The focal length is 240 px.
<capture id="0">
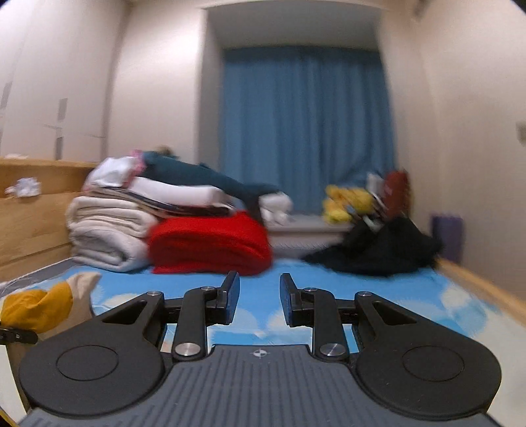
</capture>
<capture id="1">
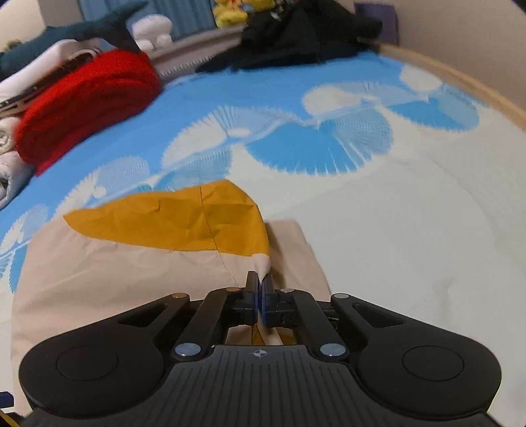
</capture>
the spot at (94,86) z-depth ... 53 centimeters.
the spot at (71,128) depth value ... 60 centimeters.
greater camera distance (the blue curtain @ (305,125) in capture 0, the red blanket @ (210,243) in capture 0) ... The blue curtain.
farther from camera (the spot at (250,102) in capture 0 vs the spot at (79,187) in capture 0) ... The spot at (250,102) in capture 0.
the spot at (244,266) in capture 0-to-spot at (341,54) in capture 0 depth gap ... 86 centimeters.
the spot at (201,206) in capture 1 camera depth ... 18 centimeters.
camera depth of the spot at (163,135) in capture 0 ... 158 centimeters.
